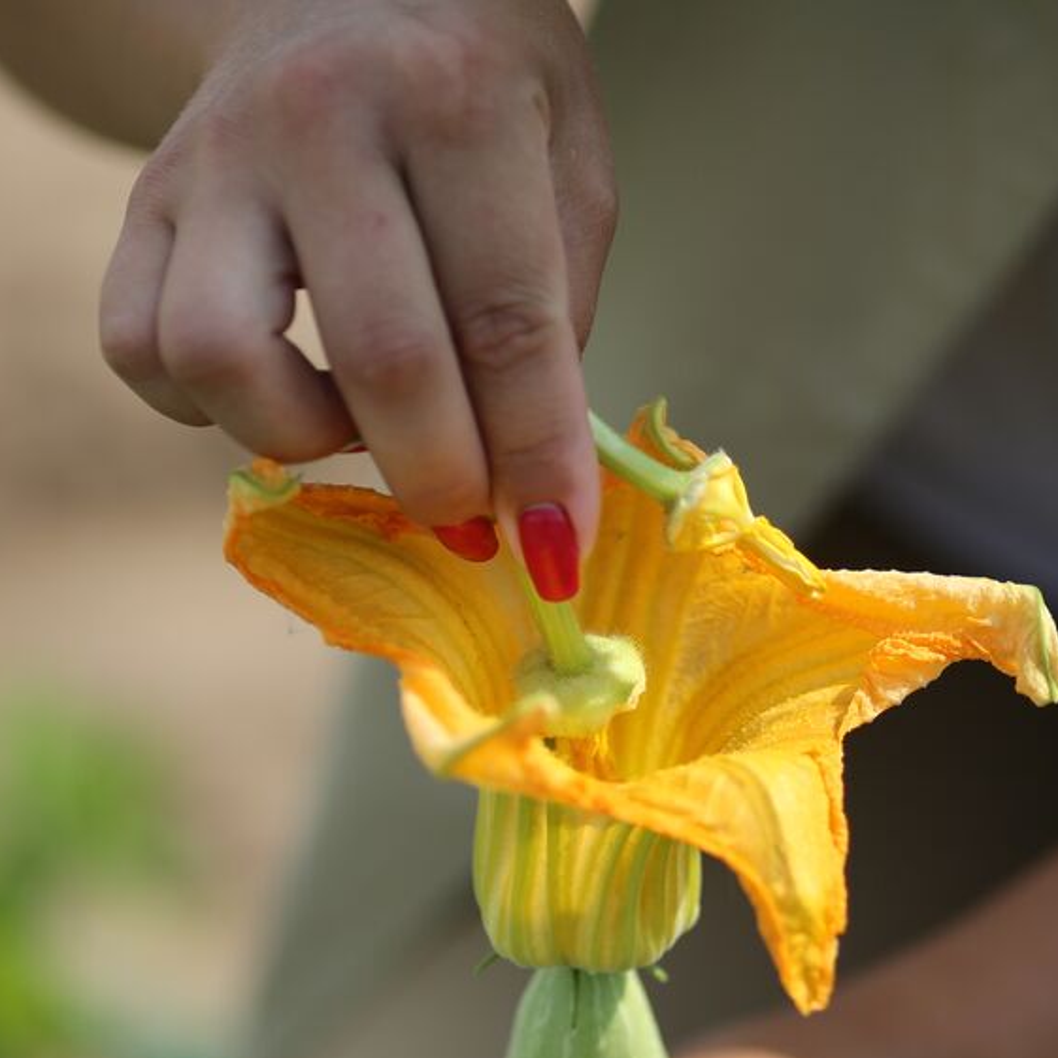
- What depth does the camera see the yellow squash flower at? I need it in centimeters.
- The distance from the camera to the yellow squash flower is 58.2 cm.
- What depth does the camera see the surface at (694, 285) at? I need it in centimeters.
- The distance from the camera to the surface at (694, 285) is 77.1 cm.
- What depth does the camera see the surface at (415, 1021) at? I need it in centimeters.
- The distance from the camera to the surface at (415, 1021) is 83.1 cm.
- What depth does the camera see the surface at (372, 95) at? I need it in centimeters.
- The distance from the camera to the surface at (372, 95) is 53.9 cm.
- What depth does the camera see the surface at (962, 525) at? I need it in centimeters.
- The distance from the camera to the surface at (962, 525) is 83.7 cm.
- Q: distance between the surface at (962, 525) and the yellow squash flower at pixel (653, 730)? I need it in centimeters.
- A string stretched from the surface at (962, 525) to the yellow squash flower at pixel (653, 730) would measure 27.0 cm.
